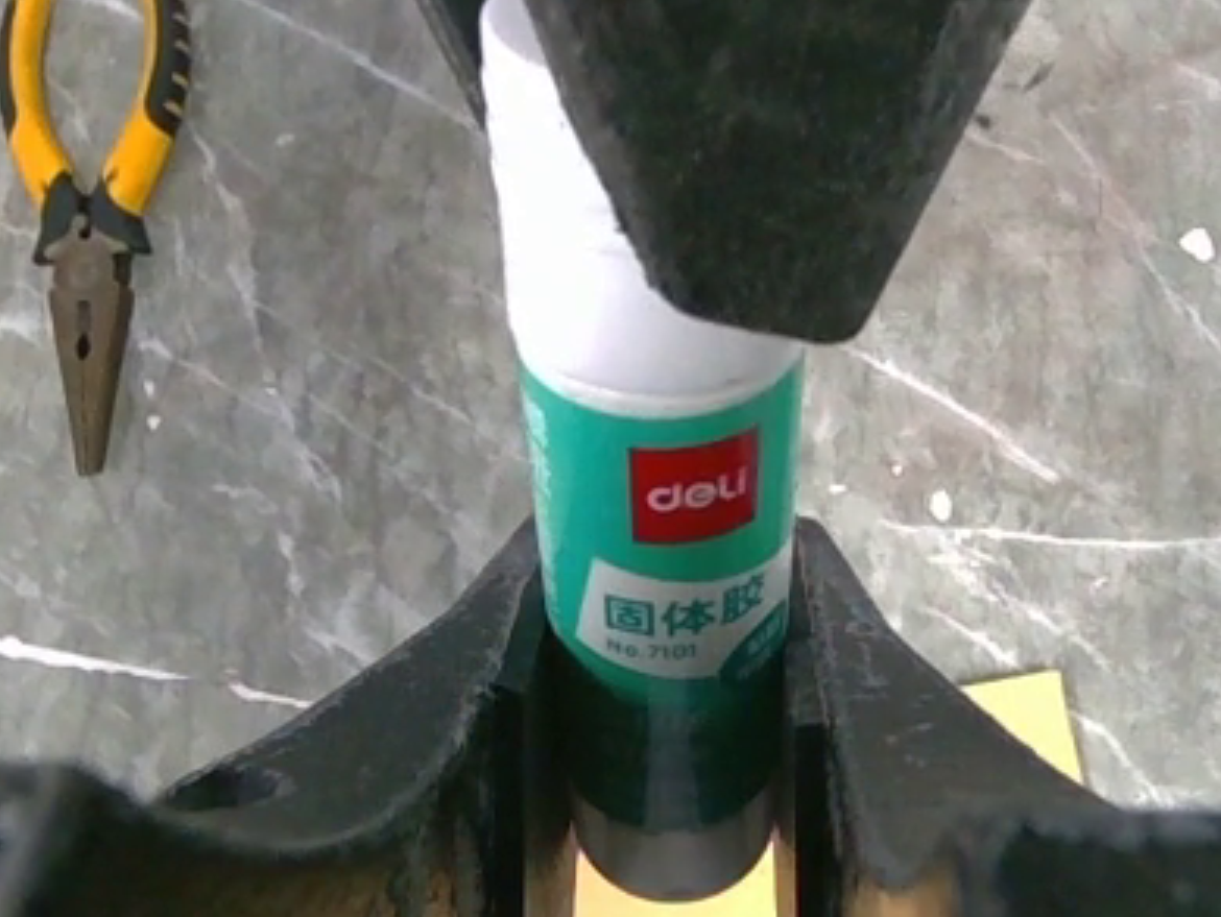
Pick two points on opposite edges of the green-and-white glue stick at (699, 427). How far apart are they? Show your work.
Actual span ≈ 1.8 cm
Edges: (531, 448), (795, 416)
Apparent span = √((795 − 531)² + (448 − 416)²) = 266 px
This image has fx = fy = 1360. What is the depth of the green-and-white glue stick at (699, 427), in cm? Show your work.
Distance = focal length × actual span / apparent span = 1360 × 1.8 / 266 = 9.2 cm
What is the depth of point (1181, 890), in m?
0.033
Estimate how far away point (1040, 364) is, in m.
0.382
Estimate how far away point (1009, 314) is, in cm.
38.6
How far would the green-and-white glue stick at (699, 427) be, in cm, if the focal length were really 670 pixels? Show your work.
Distance = focal length × actual span / apparent span = 670 × 1.8 / 266 = 4.5 cm
